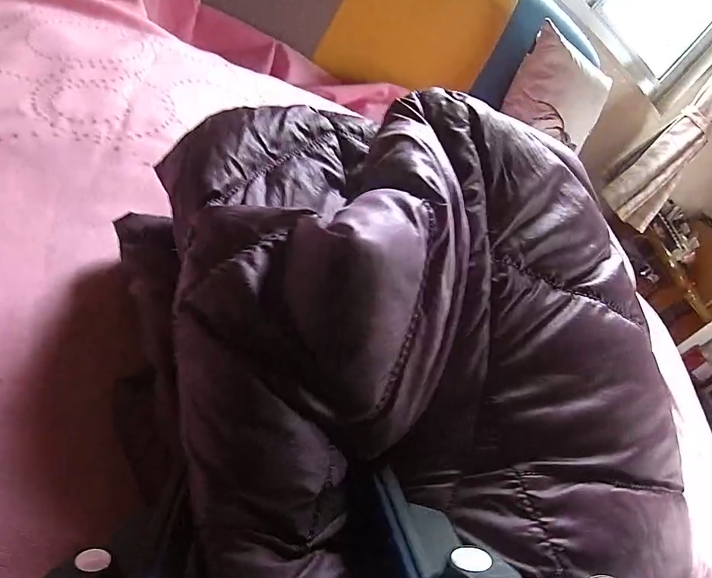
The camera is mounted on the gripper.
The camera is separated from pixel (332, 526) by 4.0 in.
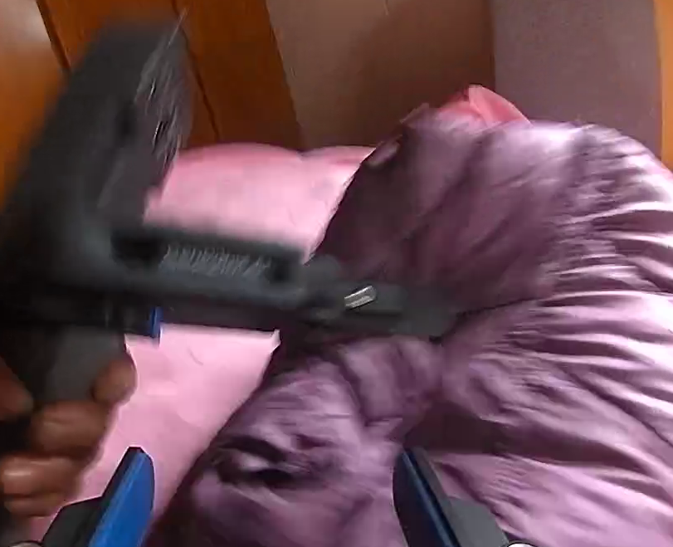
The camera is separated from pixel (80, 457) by 5.7 in.
